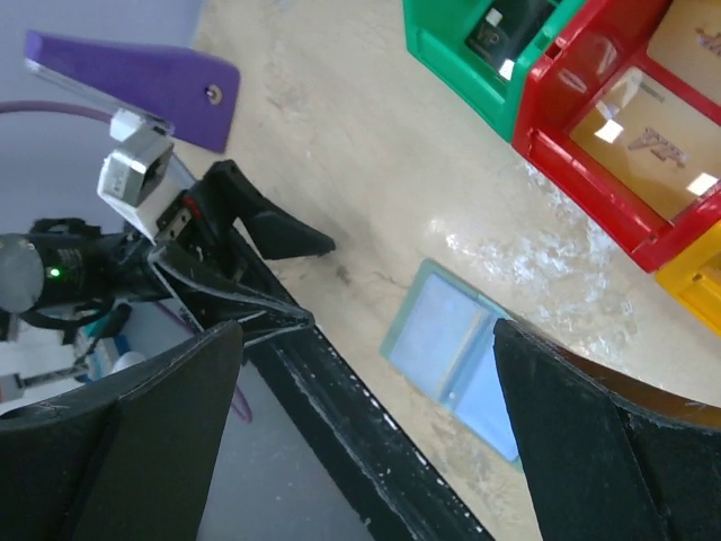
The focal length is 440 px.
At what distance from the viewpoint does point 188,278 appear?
0.30m

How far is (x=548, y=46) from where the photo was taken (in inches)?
9.21

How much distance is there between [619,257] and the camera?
0.953ft

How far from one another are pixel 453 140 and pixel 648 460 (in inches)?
12.83

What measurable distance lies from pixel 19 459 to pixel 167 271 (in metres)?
0.26

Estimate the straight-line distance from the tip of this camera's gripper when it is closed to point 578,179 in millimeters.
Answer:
187

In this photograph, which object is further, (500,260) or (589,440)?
(500,260)

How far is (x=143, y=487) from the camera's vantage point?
0.09 meters

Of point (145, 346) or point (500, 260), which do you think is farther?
point (145, 346)

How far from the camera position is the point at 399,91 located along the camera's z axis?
0.39 m

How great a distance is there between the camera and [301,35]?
18.24 inches

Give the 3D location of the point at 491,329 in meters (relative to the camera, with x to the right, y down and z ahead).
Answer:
(0.095, 0.040, 0.343)

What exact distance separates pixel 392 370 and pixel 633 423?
0.35 m

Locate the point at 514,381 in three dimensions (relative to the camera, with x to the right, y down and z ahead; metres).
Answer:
(0.043, 0.031, 0.132)

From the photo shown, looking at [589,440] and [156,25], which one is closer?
[589,440]

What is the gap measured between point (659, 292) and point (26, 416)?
0.32 m

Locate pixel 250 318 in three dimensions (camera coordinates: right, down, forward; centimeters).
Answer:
(-9.0, 3.1, 33.6)

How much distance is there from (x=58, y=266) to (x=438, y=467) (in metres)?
0.34

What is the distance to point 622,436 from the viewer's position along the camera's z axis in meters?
0.07

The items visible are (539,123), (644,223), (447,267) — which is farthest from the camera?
(447,267)

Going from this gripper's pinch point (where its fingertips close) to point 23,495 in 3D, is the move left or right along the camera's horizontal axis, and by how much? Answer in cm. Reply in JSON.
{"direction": "left", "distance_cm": 4.5}

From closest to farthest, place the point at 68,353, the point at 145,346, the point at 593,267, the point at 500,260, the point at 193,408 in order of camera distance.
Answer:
the point at 193,408, the point at 593,267, the point at 500,260, the point at 145,346, the point at 68,353

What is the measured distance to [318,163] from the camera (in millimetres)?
460

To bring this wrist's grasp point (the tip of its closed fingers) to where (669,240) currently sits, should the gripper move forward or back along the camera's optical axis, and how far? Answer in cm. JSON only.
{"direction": "forward", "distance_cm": 7.5}

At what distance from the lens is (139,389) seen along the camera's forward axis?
8.5 cm

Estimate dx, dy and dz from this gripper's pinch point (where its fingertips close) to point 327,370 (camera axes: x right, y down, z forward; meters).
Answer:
(-0.043, 0.080, 0.321)

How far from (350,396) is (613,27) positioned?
366 mm
